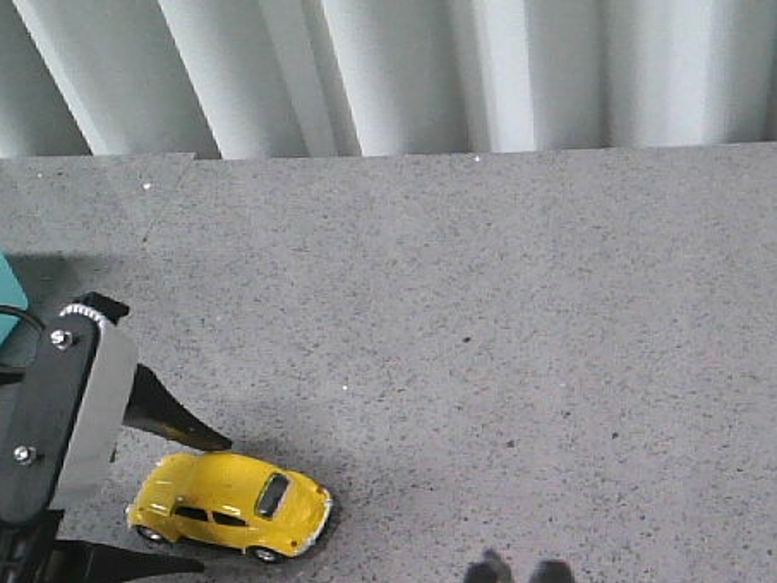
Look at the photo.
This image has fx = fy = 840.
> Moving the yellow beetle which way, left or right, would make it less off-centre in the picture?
right
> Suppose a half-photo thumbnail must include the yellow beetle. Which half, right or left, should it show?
left
